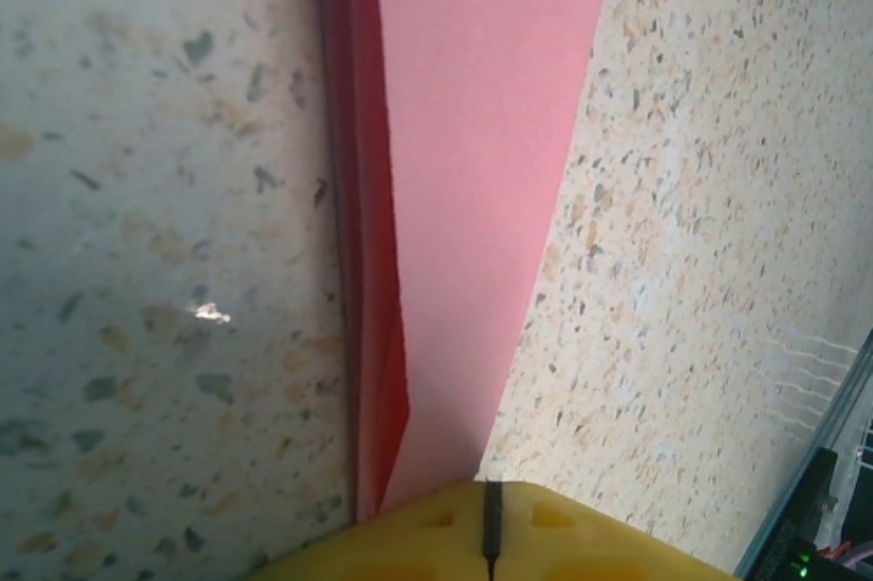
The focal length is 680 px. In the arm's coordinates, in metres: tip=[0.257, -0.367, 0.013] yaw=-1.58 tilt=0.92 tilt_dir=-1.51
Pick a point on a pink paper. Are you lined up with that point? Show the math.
Pink paper: at (482, 114)
Where the gripper would land if it went straight down: (463, 505)
Error right in the picture ≈ 0.000 m
Error up in the picture ≈ 0.055 m
Picture right, in the arm's axes = (cos(yaw), sin(yaw)) = (cos(-1.58), sin(-1.58)) = (-0.009, -1.000)
Picture up, in the arm's axes = (-sin(yaw), cos(yaw)) = (1.000, -0.009)
Move = error right × picture right + error up × picture up = 0.000 × (-0.009, -1.000) + 0.055 × (1.000, -0.009) = (0.055, 0.000) m
Goal = tip + move = (0.257, -0.367) + (0.055, 0.000) = (0.312, -0.367) m
Distance to move = √(0.055² + 0.000²) = 0.055 m
Lined up (within 0.02 m)? 0.055 ≥ 0.02, so no
